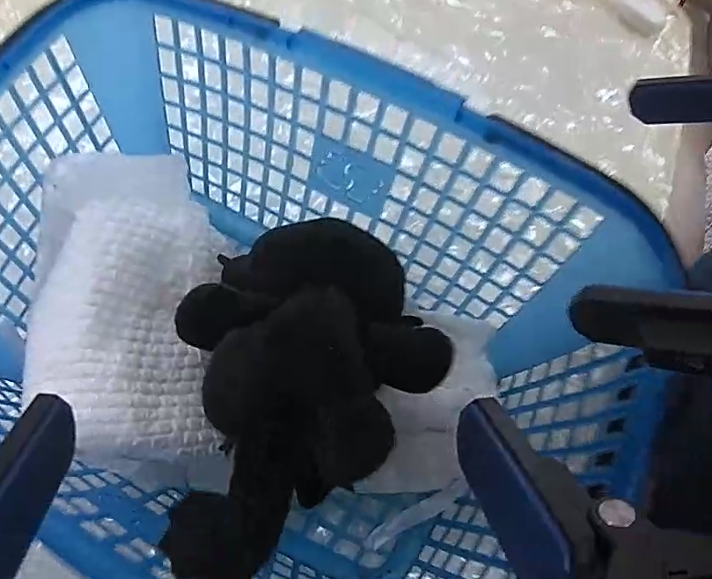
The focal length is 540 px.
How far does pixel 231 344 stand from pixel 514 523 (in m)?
0.095

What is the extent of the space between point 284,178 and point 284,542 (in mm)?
166

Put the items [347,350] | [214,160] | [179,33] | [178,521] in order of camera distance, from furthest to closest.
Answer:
1. [214,160]
2. [179,33]
3. [347,350]
4. [178,521]

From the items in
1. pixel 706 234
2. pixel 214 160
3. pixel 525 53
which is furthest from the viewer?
pixel 706 234

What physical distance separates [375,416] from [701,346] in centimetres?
9.3

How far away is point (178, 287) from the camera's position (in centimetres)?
20.0

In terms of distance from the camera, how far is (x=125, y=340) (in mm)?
169

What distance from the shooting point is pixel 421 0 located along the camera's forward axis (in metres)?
0.390

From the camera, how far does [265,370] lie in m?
0.149

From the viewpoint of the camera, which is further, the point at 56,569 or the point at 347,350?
the point at 56,569

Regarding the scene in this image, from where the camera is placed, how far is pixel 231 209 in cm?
26.9

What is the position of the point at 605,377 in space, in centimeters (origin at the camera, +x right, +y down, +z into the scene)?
(9.2, 3.3, 18.1)

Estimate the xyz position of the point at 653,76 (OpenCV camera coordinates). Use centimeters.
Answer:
(27.6, -17.9, 40.5)

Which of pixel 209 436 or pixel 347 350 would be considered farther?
pixel 209 436

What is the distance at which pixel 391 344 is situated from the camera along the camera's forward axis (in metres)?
0.193

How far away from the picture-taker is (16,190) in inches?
7.42

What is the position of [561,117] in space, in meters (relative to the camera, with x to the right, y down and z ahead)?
(0.155, -0.121, 0.364)

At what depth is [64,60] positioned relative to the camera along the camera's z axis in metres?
0.181

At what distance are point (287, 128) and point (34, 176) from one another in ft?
0.362

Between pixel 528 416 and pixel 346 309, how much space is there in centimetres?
10.2

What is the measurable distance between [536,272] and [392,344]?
7.0 centimetres

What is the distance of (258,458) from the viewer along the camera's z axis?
0.486 feet

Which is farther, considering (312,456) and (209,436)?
(209,436)
